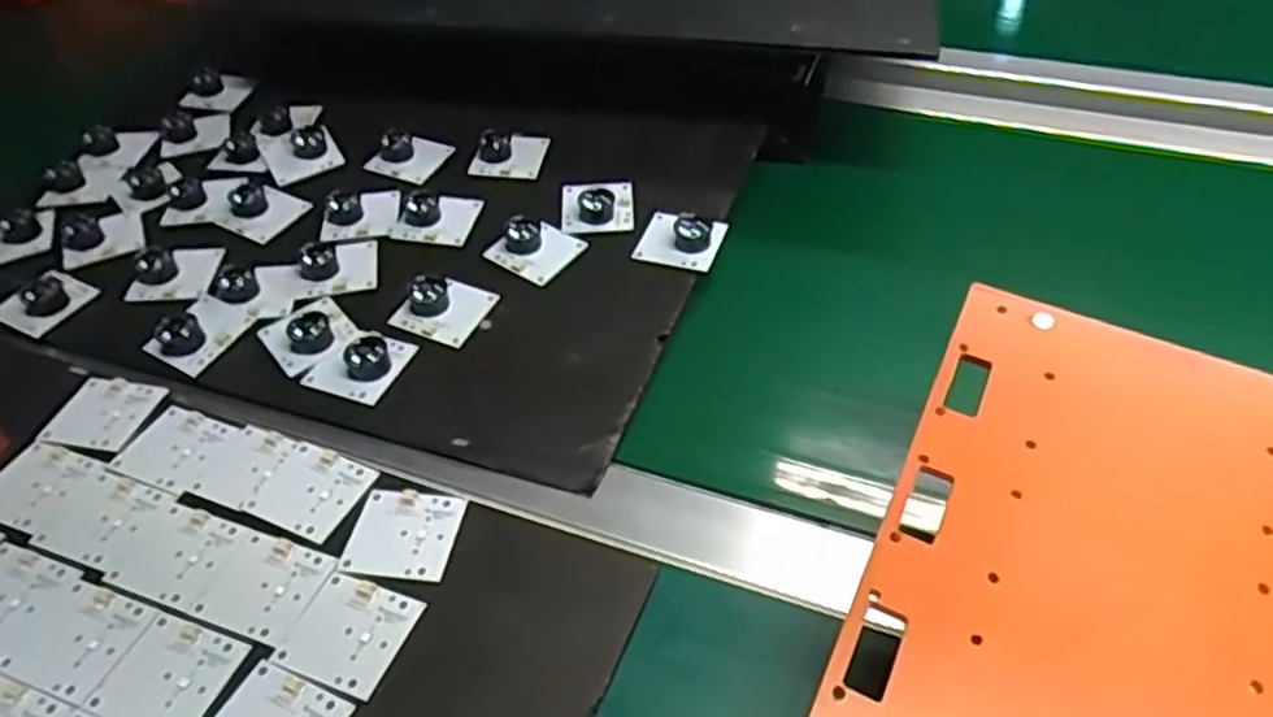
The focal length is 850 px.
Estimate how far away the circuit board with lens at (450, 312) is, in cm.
48.3
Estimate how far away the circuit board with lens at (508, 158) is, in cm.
58.4
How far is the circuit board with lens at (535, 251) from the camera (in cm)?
51.5
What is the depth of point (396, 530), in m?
0.383
